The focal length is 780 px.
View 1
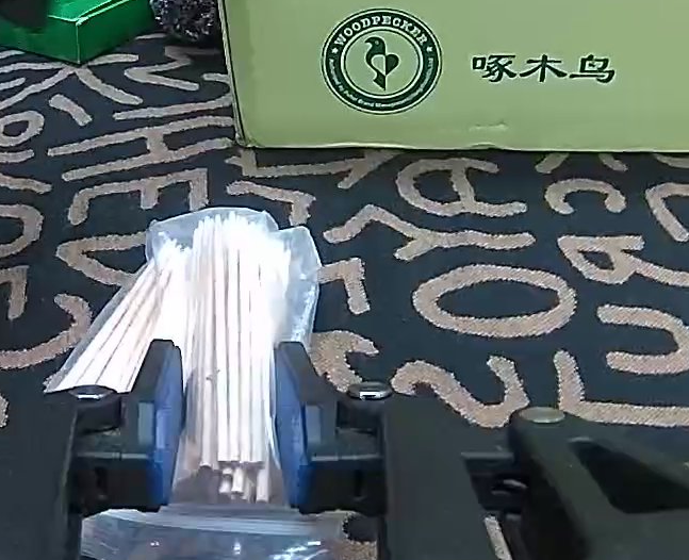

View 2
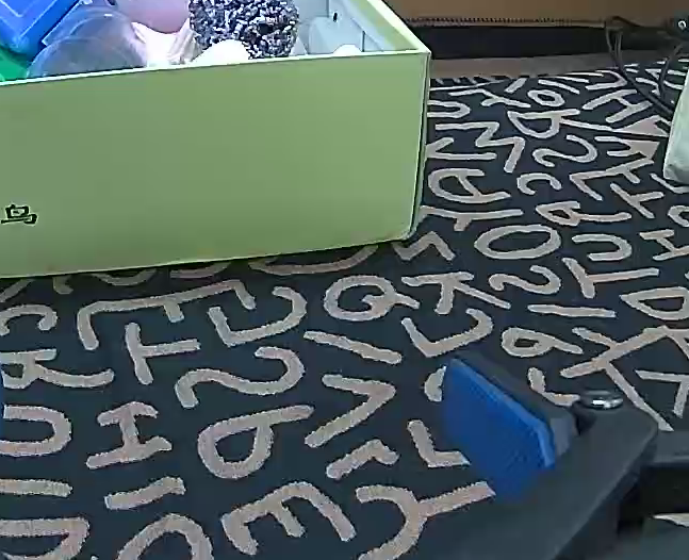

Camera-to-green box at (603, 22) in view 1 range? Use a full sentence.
The green box at (603, 22) in view 1 lies at roughly 21.8 cm from the camera.
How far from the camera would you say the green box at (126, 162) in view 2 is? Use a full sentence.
From where the picture was taken, the green box at (126, 162) in view 2 is about 28.2 cm away.
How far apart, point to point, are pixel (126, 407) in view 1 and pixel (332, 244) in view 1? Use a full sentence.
Measured in 3D, the distance from pixel (126, 407) in view 1 to pixel (332, 244) in view 1 is 12.3 cm.
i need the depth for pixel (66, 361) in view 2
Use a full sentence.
The camera is separated from pixel (66, 361) in view 2 by 26.8 cm.
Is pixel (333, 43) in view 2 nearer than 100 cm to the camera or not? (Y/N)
Y
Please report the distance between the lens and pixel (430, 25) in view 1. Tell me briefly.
Pixel (430, 25) in view 1 sits 22.0 cm from the camera.
